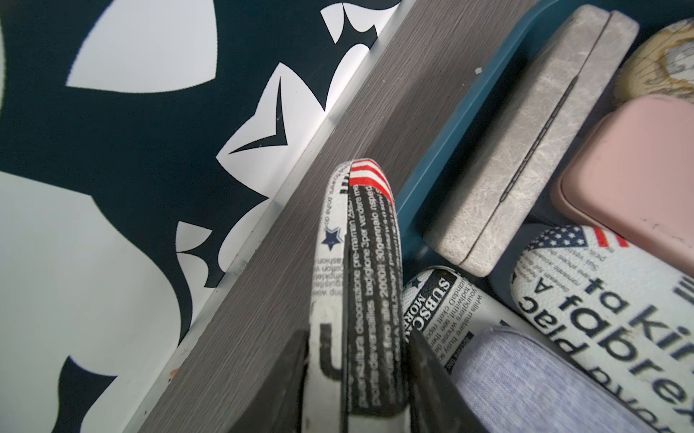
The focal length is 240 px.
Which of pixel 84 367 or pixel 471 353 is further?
pixel 84 367

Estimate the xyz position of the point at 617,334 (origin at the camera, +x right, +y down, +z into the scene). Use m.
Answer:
(0.122, 0.050, 0.108)

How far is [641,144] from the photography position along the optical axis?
115mm

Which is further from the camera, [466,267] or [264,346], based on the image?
[264,346]

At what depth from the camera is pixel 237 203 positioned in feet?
0.854

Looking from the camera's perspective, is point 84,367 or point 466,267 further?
point 84,367

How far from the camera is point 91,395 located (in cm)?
23.6

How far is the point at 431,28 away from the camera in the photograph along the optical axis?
0.883ft

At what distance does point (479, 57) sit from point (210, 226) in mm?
316

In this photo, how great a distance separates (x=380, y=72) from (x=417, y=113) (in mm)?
74

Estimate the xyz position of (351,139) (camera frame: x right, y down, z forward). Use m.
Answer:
(0.006, -0.081, 0.267)

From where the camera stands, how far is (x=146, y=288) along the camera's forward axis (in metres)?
0.228

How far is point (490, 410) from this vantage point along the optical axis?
11.4cm

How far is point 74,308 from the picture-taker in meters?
0.193

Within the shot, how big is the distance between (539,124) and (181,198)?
26.5cm

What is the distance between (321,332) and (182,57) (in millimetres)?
197

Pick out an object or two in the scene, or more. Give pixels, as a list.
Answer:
- flag-print case (369, 262)

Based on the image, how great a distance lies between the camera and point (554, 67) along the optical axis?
128 millimetres
